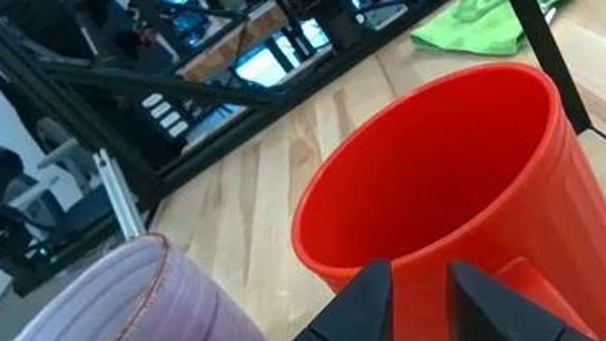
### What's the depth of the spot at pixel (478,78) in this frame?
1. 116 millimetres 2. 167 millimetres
2.

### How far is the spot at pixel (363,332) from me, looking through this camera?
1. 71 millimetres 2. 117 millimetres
1.

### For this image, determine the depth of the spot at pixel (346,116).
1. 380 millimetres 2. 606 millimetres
2.

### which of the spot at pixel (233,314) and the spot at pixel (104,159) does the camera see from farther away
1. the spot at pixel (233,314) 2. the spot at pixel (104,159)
2.

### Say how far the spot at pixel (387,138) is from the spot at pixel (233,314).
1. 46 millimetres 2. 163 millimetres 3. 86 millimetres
3.

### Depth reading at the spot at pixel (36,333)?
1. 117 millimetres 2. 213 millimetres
2.

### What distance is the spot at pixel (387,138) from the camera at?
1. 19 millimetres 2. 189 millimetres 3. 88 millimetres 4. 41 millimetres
2.

